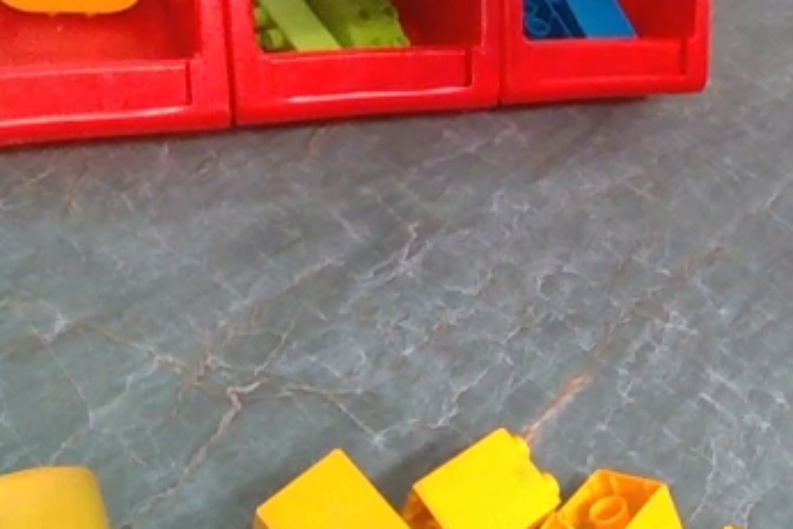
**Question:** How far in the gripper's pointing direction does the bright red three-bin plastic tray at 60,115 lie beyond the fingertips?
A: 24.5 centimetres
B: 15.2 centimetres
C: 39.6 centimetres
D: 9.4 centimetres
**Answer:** A

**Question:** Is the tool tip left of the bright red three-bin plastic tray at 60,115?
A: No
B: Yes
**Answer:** A

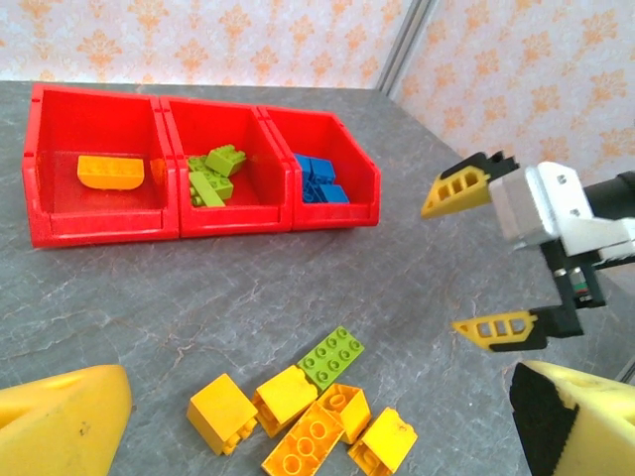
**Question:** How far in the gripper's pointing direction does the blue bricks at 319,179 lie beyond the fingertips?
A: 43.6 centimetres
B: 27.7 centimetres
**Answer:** A

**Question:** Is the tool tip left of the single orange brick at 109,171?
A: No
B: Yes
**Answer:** A

